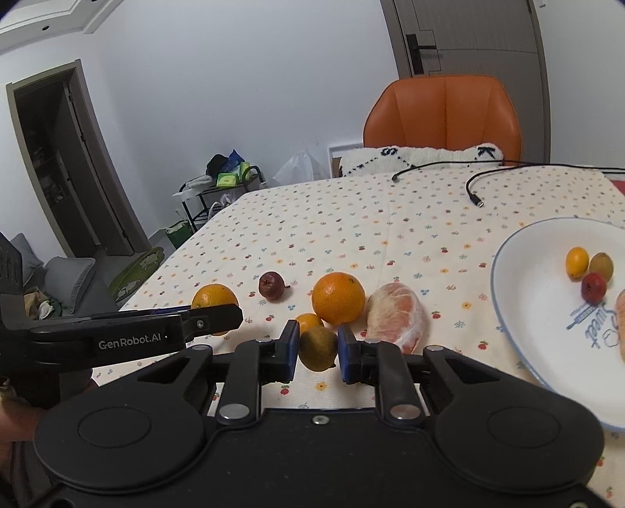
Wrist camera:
If an editor dragged the two together until they overlapped, respecting occlusion by depth, which of the small greenish-yellow fruit located at (x=318, y=348) or the peeled pomelo segment would get covered?
Options: the peeled pomelo segment | the small greenish-yellow fruit

the peeled pomelo segment

Sliding the dark red fruit located at (x=272, y=285) away from the peeled pomelo segment? Push it right or left, as the camera sees it?
Options: right | left

left

When passing the dark red fruit located at (x=272, y=285) over to the peeled pomelo segment, does the object travel rightward in the photo?
Options: no | yes

yes

